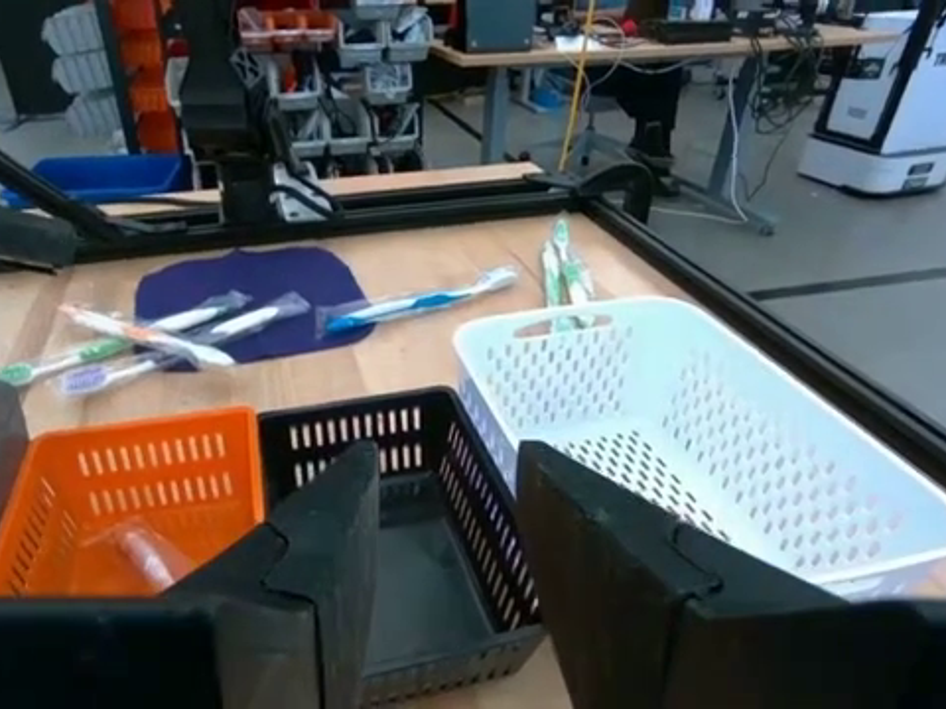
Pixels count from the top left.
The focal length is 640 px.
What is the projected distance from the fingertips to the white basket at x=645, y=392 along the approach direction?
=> Around 26.5 cm to go.
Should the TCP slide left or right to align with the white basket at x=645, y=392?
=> Right, that's it.
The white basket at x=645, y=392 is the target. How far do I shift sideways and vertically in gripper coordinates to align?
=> Move 15.1 cm to the right and 10.3 cm down.
